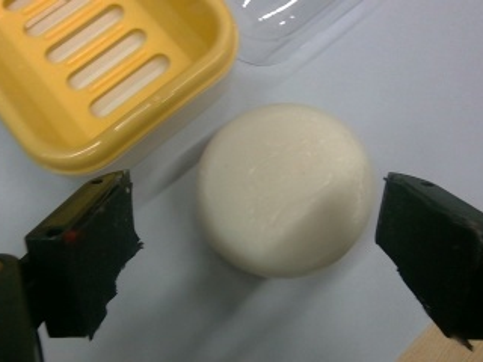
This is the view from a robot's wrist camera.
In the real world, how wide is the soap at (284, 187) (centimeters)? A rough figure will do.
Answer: 6
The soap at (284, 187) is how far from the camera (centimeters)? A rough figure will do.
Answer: 11
